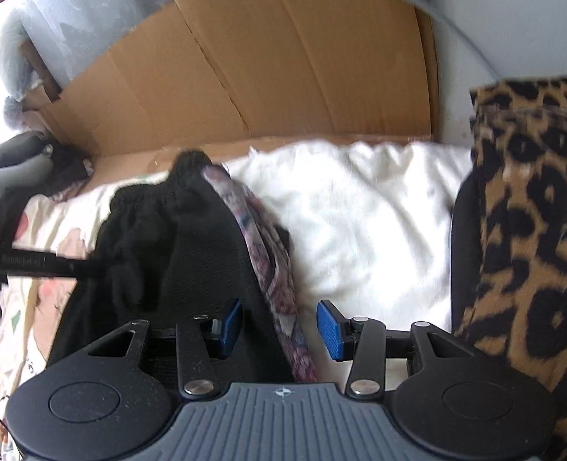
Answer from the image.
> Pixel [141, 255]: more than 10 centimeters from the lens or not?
Yep.
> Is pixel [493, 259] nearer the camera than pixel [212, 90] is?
Yep.
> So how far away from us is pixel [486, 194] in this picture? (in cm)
About 9.5 centimeters.
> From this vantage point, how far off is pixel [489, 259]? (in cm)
About 8.5 centimeters.
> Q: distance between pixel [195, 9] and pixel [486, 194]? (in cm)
About 30.4 centimeters.
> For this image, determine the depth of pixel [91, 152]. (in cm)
About 63.4 centimeters.
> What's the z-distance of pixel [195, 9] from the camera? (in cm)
About 21.8 centimeters.
